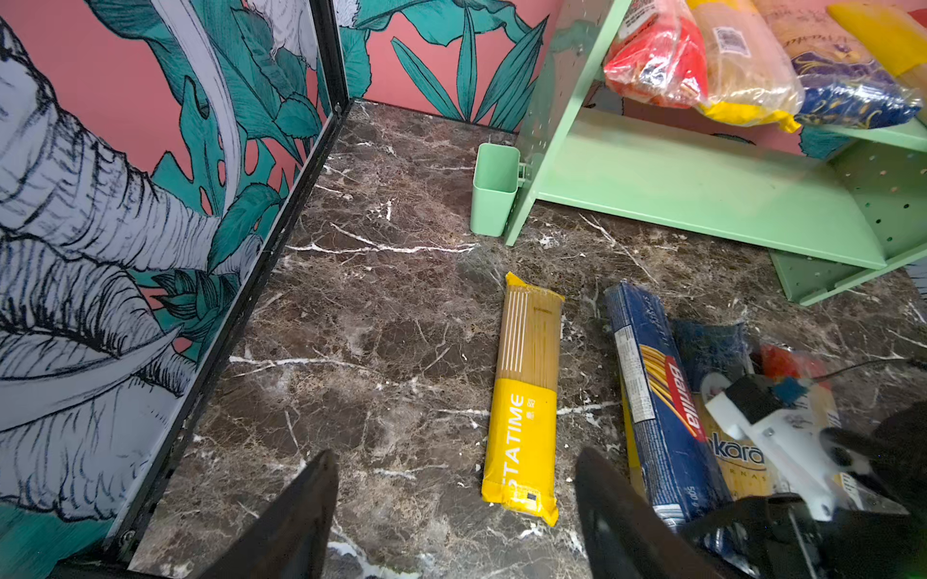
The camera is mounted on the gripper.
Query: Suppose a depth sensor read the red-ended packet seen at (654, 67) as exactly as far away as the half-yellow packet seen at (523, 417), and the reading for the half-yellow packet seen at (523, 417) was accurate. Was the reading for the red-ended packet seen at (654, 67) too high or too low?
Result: Too high
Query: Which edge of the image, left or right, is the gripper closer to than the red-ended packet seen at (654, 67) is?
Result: Left
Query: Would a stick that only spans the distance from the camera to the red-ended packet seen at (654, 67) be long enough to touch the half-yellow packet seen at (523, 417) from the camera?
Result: No
